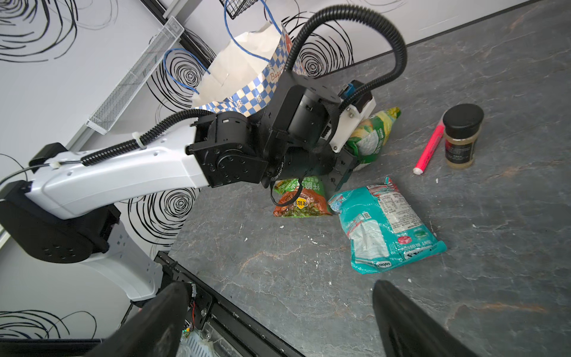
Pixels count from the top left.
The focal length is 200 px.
The gripper lines up with the small dark jar located at [462, 136] by moving to the right.
The teal packet located at [386, 225], when compared with the paper bag located at [247, 89] in the photo, sits on the right.
The way the teal packet located at [386, 225] must go, vertically in the frame, to land at the small dark jar located at [462, 136] is up.
The answer for where the teal packet located at [386, 225] is vertically in the image relative to the paper bag located at [247, 89] is down.
